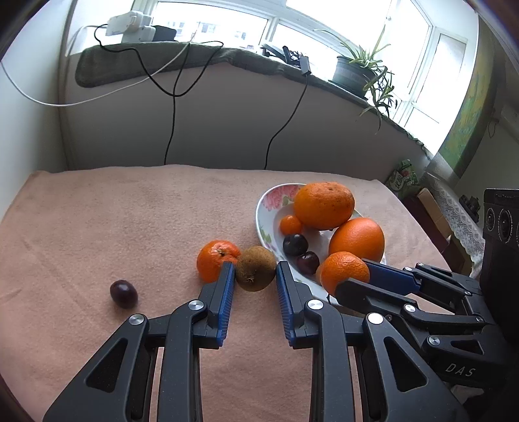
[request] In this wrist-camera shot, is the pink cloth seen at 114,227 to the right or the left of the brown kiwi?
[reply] Left.
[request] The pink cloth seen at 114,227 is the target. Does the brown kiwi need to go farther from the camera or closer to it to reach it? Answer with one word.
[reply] Farther.
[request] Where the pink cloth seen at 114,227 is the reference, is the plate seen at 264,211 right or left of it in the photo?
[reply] Right.
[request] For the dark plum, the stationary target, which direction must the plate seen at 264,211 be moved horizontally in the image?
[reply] Left.
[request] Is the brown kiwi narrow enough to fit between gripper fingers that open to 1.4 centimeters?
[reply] No.
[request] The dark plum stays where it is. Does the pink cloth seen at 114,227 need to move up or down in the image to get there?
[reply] Down.
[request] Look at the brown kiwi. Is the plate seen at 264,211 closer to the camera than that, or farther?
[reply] Farther.
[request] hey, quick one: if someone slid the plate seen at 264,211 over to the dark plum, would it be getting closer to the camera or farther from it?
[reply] Closer.
